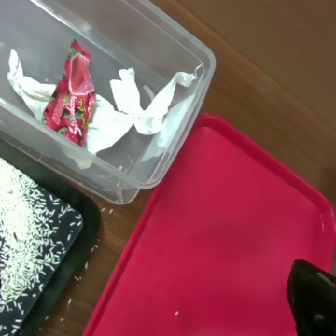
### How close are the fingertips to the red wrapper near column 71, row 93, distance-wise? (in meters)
The fingertips are 0.289 m from the red wrapper near column 71, row 93.

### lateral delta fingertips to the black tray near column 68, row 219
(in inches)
3.2 in to the left, approximately.

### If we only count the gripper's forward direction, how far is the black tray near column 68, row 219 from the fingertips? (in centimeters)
Roughly 20.5 cm ahead of the tips.

